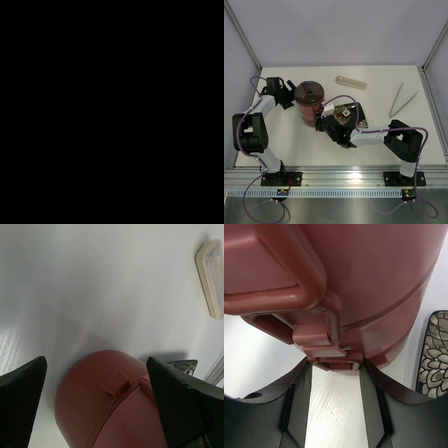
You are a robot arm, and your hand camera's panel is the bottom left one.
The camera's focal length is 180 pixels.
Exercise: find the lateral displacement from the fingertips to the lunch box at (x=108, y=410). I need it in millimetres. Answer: 11 to the right
